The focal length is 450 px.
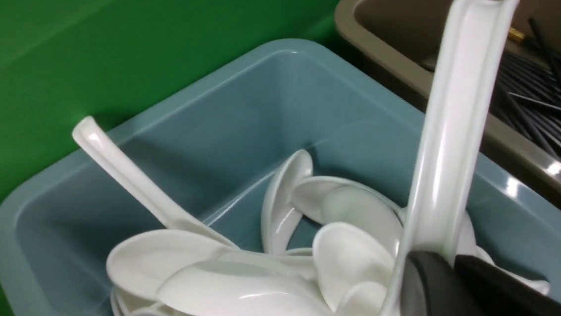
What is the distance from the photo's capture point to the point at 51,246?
0.241 meters

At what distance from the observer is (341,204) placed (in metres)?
0.259

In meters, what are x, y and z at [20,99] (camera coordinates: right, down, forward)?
(-0.122, -0.027, 0.210)

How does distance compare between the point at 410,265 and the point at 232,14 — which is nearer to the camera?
the point at 410,265

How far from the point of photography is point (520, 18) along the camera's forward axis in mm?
410

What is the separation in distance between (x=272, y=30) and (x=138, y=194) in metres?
0.137

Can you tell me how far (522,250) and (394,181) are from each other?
0.255 feet

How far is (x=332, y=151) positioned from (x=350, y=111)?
39 millimetres

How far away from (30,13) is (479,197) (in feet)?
0.752

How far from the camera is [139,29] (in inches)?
9.09

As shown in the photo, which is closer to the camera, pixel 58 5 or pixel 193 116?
pixel 58 5

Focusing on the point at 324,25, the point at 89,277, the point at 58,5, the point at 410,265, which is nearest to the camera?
the point at 410,265

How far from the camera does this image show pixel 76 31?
20.9cm

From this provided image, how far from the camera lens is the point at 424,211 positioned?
10.9cm

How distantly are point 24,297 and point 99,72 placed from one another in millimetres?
113

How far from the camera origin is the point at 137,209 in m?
0.276

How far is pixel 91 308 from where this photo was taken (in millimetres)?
231

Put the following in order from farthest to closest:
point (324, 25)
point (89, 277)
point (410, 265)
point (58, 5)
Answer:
point (324, 25) > point (89, 277) > point (58, 5) > point (410, 265)

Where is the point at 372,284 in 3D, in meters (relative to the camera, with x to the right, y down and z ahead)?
(0.042, 0.058, 0.203)

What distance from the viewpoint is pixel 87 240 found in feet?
0.858

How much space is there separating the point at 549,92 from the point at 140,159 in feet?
1.040

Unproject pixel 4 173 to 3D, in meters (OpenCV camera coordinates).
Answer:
(-0.140, 0.008, 0.227)
